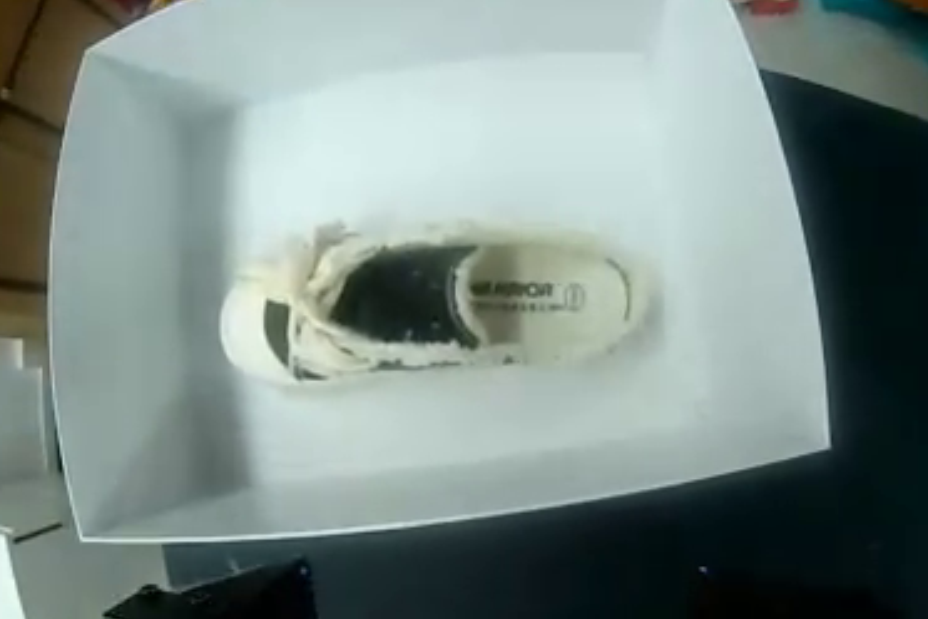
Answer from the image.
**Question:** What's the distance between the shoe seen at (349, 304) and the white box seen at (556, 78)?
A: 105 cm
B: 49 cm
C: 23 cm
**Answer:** C

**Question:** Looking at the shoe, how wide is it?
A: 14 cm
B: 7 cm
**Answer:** B

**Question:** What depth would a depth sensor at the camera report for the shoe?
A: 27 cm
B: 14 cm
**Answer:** A

